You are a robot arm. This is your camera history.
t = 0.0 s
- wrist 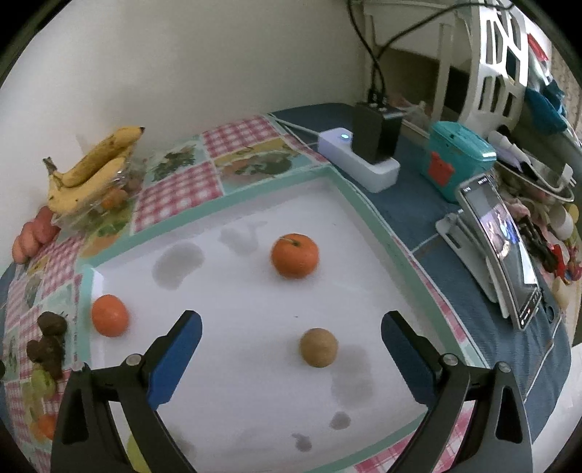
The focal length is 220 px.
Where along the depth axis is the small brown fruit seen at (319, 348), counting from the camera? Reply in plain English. The depth is 5.1 in.
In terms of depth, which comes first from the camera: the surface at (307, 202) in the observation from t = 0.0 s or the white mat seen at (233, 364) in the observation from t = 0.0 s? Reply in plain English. Closer: the white mat seen at (233, 364) in the observation from t = 0.0 s
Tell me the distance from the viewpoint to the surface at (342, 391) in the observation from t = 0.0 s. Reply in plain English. Estimated at 5.1 in.
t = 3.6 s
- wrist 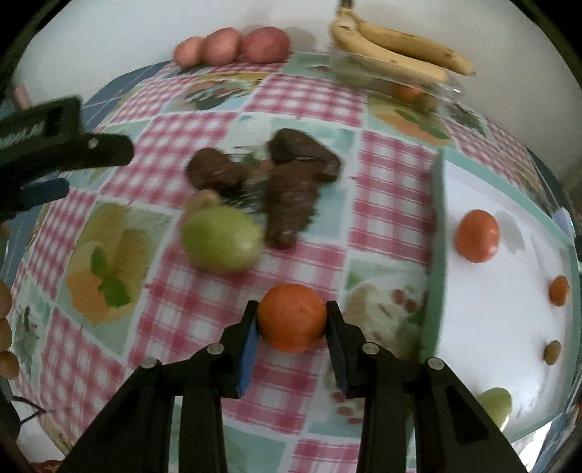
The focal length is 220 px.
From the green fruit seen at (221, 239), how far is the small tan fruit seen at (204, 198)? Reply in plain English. Straight line: 1.7 in.
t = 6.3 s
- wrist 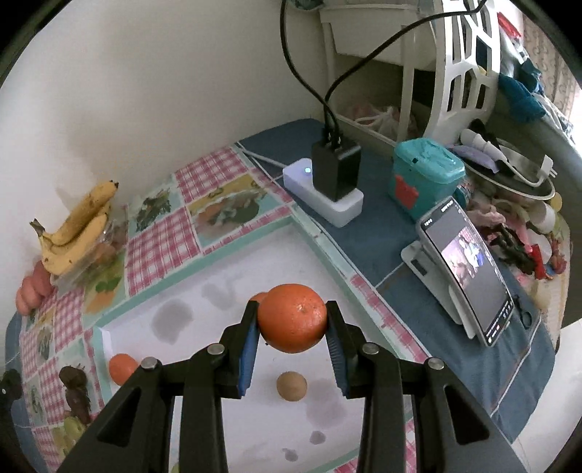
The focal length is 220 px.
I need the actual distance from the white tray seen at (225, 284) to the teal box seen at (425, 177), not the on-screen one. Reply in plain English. About 9.8 in apart.
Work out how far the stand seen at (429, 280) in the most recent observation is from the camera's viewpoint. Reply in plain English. Roughly 8.2 in from the viewpoint.
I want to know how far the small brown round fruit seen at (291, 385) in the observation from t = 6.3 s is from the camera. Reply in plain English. It's about 6.1 in away.
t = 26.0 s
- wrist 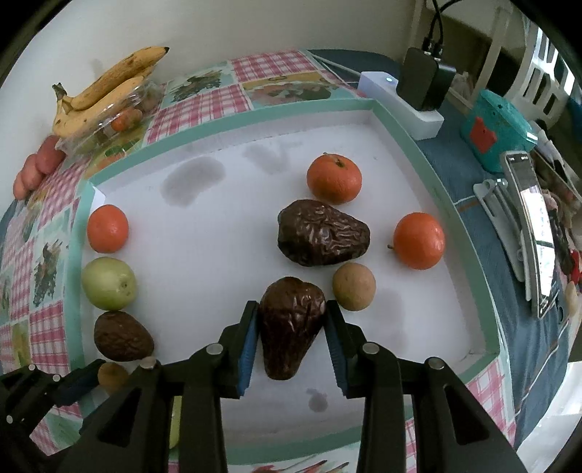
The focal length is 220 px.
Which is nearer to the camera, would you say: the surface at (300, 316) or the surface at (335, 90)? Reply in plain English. The nearer one is the surface at (300, 316).
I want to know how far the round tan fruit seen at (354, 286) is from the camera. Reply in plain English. 4.4 in or so.
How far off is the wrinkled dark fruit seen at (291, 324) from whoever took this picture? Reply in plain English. 3.9 in or so.
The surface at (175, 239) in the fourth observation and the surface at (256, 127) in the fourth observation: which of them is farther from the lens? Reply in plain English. I'd go with the surface at (256, 127) in the fourth observation.
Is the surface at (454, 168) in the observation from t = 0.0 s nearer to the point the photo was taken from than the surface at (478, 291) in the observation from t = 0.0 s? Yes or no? no
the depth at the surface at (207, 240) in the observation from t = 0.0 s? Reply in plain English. 8.2 in.
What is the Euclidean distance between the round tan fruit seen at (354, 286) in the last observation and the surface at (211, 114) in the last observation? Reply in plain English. It comes to 8.7 in.
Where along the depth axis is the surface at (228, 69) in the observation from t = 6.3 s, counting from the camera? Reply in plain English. Maybe 12.1 in.
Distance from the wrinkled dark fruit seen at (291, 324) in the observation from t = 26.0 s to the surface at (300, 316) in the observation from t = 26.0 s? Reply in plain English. It's about 0.2 in.
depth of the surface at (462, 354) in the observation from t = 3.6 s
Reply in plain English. Its depth is about 4.3 in.
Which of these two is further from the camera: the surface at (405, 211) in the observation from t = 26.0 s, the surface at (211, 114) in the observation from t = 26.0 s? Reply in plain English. The surface at (211, 114) in the observation from t = 26.0 s, I'd say.
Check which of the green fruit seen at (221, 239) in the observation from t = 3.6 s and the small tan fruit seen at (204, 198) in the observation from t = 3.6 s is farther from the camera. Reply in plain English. That's the small tan fruit.
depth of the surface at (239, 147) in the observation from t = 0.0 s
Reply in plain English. Roughly 12.7 in from the viewpoint.
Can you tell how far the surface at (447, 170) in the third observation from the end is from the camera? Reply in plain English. Approximately 6.1 in.
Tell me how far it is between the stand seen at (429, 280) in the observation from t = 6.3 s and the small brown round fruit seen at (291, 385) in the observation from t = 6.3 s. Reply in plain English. About 7.0 in apart.
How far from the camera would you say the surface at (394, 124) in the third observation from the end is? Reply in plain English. Roughly 7.4 in from the viewpoint.
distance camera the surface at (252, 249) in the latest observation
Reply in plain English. That's 5.6 in.
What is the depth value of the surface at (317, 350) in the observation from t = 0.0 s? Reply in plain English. 5.0 in from the camera.
